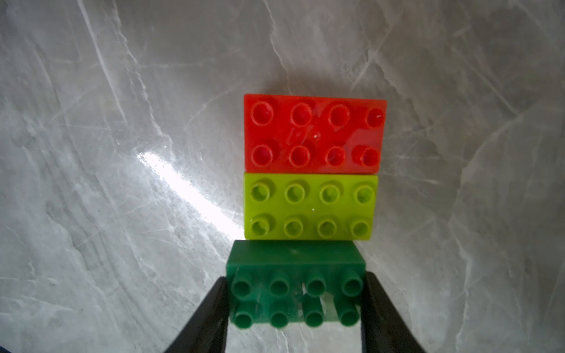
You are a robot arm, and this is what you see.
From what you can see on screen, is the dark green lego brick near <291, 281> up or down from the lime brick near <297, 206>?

down

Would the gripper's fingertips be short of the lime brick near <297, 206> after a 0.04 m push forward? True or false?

false

